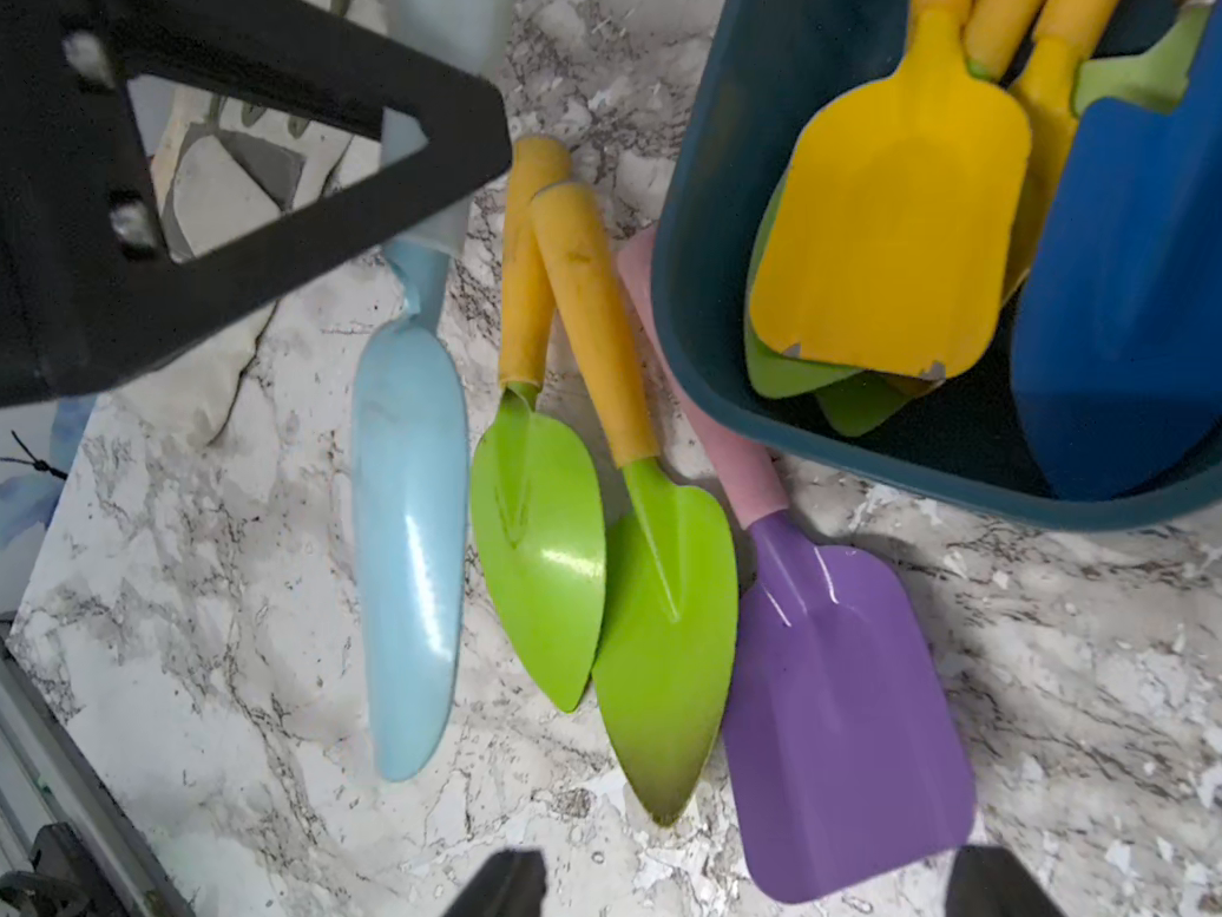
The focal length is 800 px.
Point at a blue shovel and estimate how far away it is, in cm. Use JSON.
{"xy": [1187, 208], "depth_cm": 19.7}
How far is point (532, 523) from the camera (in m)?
0.283
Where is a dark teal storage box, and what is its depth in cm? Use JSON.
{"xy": [818, 1], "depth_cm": 25.1}
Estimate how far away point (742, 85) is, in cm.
23.2
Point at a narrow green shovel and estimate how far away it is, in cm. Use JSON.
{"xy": [668, 616], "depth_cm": 27.6}
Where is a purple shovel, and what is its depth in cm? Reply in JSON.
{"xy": [849, 764], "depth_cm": 22.9}
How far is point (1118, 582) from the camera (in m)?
0.214
